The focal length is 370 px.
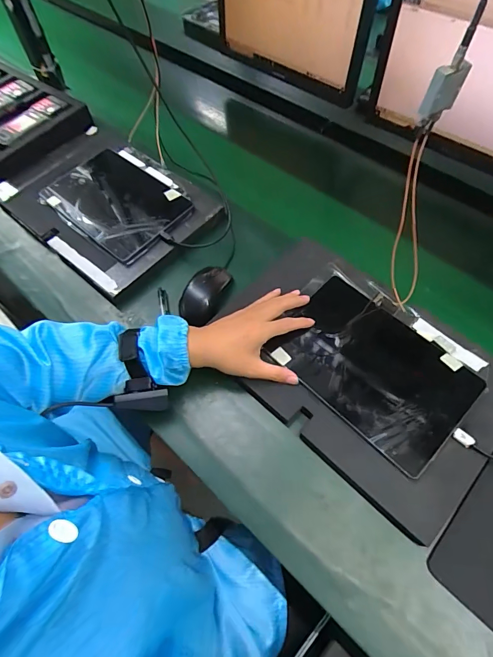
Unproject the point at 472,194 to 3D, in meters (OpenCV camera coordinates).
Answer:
(0.430, -0.257, 0.702)

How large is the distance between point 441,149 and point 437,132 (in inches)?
1.95

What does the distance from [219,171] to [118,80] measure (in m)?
0.463

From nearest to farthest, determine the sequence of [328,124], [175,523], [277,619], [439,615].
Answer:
1. [439,615]
2. [175,523]
3. [277,619]
4. [328,124]

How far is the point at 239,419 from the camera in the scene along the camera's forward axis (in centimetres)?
50.8

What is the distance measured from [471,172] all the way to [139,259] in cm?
61.6

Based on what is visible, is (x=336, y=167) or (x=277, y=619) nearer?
(x=277, y=619)

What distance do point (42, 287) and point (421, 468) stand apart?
61.5cm

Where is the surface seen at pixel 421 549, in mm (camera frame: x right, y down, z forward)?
(202, 255, 425)

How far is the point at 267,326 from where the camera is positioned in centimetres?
48.9

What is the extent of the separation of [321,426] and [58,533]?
318 millimetres

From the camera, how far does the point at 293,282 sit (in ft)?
1.843

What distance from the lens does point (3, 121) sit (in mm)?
712

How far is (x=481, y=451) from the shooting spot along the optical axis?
0.443 meters

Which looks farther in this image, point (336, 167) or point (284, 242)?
point (336, 167)

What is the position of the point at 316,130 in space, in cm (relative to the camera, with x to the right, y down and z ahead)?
(15.1, -42.5, 78.9)

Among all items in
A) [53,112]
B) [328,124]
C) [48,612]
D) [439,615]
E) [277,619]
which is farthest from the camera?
[328,124]

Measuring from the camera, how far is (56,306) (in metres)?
0.584

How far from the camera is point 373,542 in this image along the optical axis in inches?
17.07

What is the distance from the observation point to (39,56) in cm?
71.4

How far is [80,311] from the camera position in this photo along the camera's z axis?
0.580 meters

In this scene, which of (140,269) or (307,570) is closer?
(307,570)

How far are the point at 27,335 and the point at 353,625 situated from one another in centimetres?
49.4
